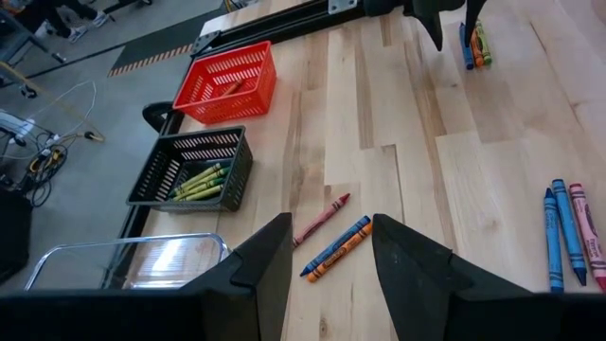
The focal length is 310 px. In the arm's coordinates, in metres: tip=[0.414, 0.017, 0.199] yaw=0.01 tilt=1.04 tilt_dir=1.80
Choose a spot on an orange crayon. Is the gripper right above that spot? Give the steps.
Orange crayon: pixel (345, 250)
Where the gripper would land: (401, 330)
Offset right in the image ≈ -0.041 m
Offset up in the image ≈ 0.075 m
Image right, in the arm's axes = (cos(yaw), sin(yaw)) = (cos(0.01), sin(0.01)) = (1.000, 0.010)
Image up, in the arm's axes = (-sin(yaw), cos(yaw)) = (-0.010, 1.000)
Move = offset right * image right + offset up * image up = -0.041 * (1.000, 0.010) + 0.075 * (-0.010, 1.000) = (-0.042, 0.075) m
Target = tip + move = (0.414, 0.017) + (-0.042, 0.075) = (0.372, 0.092) m
Length of the move = sqrt((-0.042)^2 + 0.075^2) = 0.086 m
Lined up (within 0.02 m)? 0.086 >= 0.02, so no
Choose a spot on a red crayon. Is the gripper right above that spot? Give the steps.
Red crayon: pixel (322, 220)
Where the gripper would land: (401, 330)
Offset right in the image ≈ -0.064 m
Offset up in the image ≈ 0.114 m
Image right, in the arm's axes = (cos(yaw), sin(yaw)) = (cos(0.01), sin(0.01)) = (1.000, 0.010)
Image up, in the arm's axes = (-sin(yaw), cos(yaw)) = (-0.010, 1.000)
Move = offset right * image right + offset up * image up = -0.064 * (1.000, 0.010) + 0.114 * (-0.010, 1.000) = (-0.065, 0.113) m
Target = tip + move = (0.414, 0.017) + (-0.065, 0.113) = (0.349, 0.130) m
Length of the move = sqrt((-0.065)^2 + 0.113^2) = 0.130 m
Lined up (within 0.02 m)? 0.130 >= 0.02, so no
